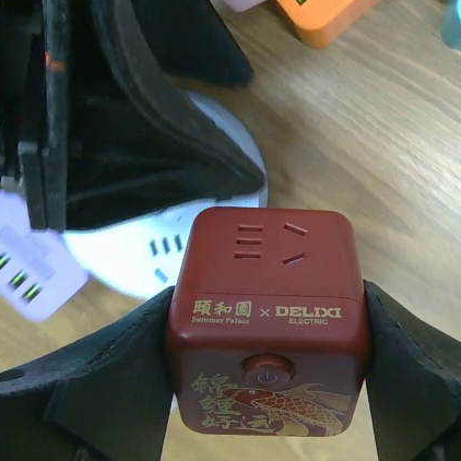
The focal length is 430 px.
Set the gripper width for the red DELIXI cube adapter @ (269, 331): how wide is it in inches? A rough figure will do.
The red DELIXI cube adapter @ (269, 331) is approximately 2 inches in width.
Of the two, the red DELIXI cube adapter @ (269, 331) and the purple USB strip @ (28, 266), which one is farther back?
Ranking the red DELIXI cube adapter @ (269, 331) and the purple USB strip @ (28, 266) by depth, the farther comes out as the purple USB strip.
